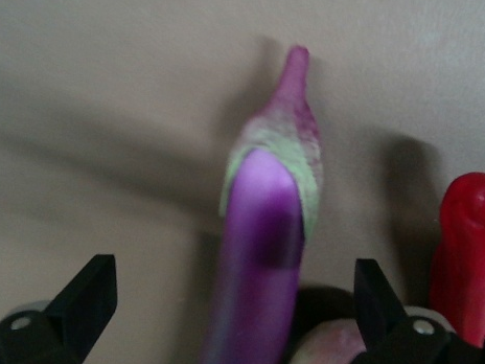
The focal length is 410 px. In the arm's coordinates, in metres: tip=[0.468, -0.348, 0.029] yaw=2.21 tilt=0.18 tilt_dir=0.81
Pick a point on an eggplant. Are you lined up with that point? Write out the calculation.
Eggplant: pixel (263, 218)
Where the gripper would land: (236, 282)
Gap right in the picture ≈ 0.012 m
Gap up in the picture ≈ 0.032 m
Picture right, in the arm's axes = (cos(yaw), sin(yaw)) = (cos(2.21), sin(2.21)) = (-0.597, 0.803)
Picture up, in the arm's axes = (-sin(yaw), cos(yaw)) = (-0.803, -0.597)
Move = gap right × picture right + gap up × picture up = 0.012 × (-0.597, 0.803) + 0.032 × (-0.803, -0.597) = (-0.033, -0.009) m
Goal = tip + move = (0.468, -0.348) + (-0.033, -0.009) = (0.435, -0.357) m
Distance to move = √((-0.033)² + (-0.009)²) = 0.034 m
Lined up (within 0.02 m)? 0.034 ≥ 0.02, so no
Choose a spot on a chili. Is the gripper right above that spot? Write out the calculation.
Chili: pixel (478, 240)
Where the gripper would land: (236, 282)
Gap right in the picture ≈ 0.095 m
Gap up in the picture ≈ 0.018 m
Picture right, in the arm's axes = (cos(yaw), sin(yaw)) = (cos(2.21), sin(2.21)) = (-0.597, 0.803)
Picture up, in the arm's axes = (-sin(yaw), cos(yaw)) = (-0.803, -0.597)
Move = gap right × picture right + gap up × picture up = 0.095 × (-0.597, 0.803) + 0.018 × (-0.803, -0.597) = (-0.071, 0.066) m
Goal = tip + move = (0.468, -0.348) + (-0.071, 0.066) = (0.397, -0.282) m
Distance to move = √((-0.071)² + 0.066²) = 0.097 m
Lined up (within 0.02 m)? 0.097 ≥ 0.02, so no
